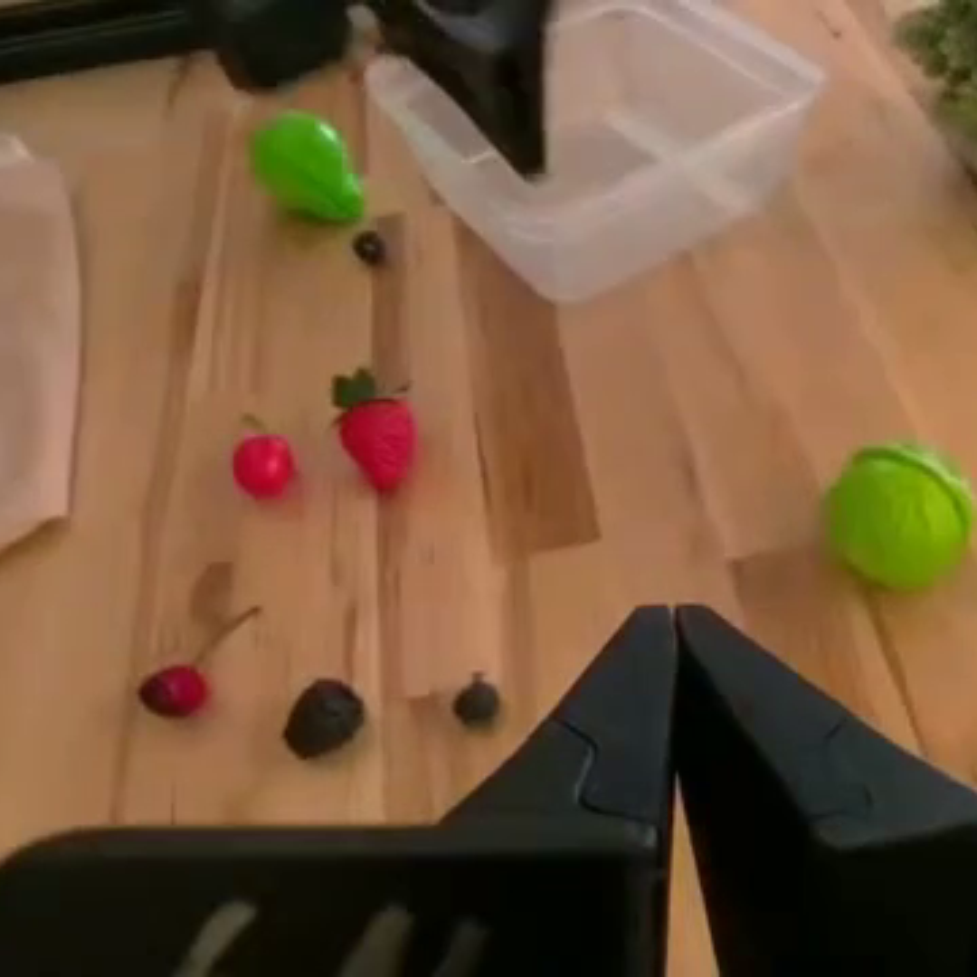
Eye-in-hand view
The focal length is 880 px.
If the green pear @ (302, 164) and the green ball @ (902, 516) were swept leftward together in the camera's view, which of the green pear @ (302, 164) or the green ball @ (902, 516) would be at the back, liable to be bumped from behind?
the green ball
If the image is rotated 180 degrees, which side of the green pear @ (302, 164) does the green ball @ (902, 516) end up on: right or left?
left
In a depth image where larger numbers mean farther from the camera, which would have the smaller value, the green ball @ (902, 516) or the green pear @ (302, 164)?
the green ball
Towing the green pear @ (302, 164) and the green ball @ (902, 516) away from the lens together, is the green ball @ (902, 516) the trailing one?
yes
